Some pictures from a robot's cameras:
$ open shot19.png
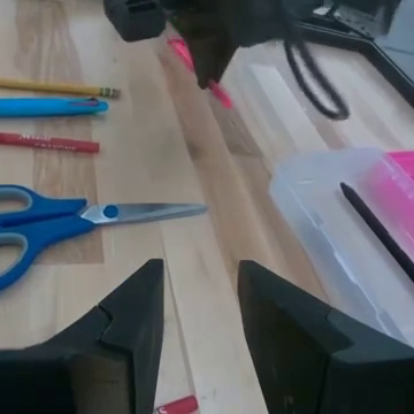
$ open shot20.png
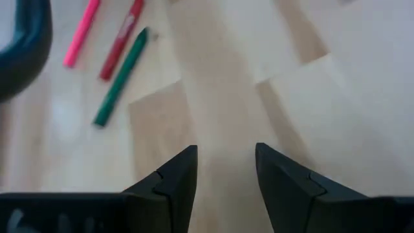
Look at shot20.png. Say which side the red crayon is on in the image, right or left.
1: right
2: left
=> 2
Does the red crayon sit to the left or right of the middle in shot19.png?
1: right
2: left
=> 2
